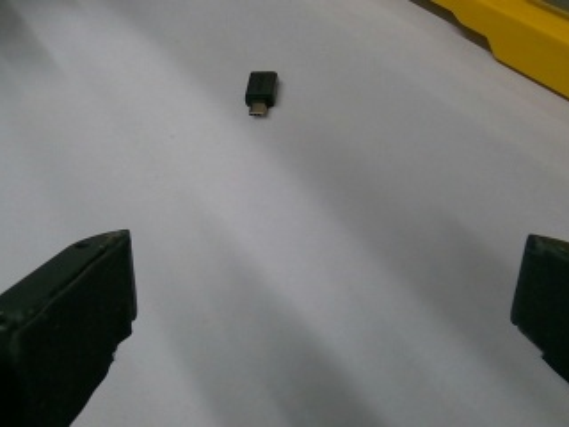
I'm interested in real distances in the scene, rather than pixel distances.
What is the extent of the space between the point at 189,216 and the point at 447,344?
0.11 m

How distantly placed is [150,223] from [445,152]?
0.14 m

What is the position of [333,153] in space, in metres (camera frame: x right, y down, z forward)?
(0.022, -0.027, 0.178)

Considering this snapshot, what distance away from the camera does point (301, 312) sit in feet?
0.47

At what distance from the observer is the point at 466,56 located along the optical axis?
0.659 feet

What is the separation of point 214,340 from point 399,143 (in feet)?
0.38

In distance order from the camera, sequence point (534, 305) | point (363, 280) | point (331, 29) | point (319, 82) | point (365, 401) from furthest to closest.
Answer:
point (331, 29)
point (319, 82)
point (363, 280)
point (365, 401)
point (534, 305)

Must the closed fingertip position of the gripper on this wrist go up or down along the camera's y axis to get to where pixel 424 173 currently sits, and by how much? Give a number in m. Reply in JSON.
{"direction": "up", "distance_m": 0.024}

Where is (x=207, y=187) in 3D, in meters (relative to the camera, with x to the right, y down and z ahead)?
(-0.035, -0.012, 0.176)

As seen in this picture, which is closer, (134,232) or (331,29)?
(134,232)

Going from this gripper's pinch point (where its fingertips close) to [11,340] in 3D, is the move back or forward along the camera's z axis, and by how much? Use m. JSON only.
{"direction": "back", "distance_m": 0.060}

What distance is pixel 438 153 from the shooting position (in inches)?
6.81

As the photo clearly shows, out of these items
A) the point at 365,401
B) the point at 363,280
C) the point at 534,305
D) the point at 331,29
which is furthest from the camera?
the point at 331,29

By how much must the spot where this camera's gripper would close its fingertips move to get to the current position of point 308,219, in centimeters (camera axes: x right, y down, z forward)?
(0.1, -0.4, 5.1)

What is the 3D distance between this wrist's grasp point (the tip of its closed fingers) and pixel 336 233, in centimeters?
4.8

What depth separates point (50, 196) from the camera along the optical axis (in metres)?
0.18

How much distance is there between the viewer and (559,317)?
7.7 cm

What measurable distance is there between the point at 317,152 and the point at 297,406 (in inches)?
4.21

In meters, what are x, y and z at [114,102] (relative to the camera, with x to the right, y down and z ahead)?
(-0.093, -0.061, 0.211)

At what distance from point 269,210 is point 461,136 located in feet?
0.31

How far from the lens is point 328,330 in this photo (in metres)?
0.14

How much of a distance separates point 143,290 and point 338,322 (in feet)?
0.26

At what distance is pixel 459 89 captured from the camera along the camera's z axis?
19.0cm

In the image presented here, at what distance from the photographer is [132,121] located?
0.663ft

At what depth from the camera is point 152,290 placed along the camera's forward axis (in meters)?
0.15

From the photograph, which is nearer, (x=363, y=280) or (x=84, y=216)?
(x=363, y=280)
